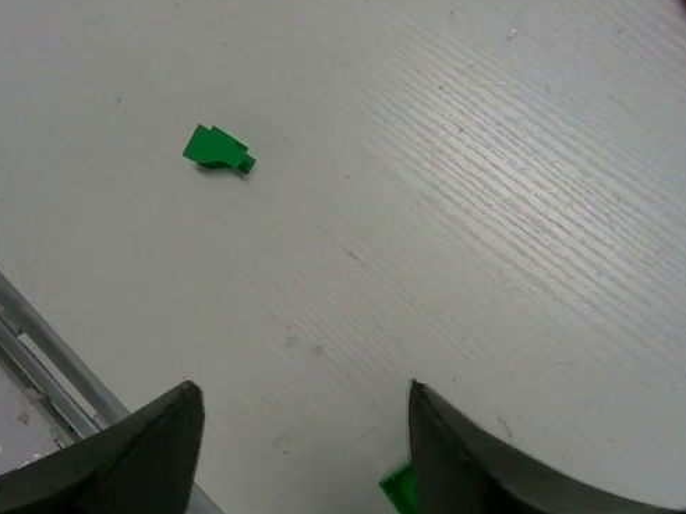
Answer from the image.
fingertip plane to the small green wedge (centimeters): 17.5
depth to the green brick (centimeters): 25.8
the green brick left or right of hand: right
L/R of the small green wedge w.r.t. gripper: left
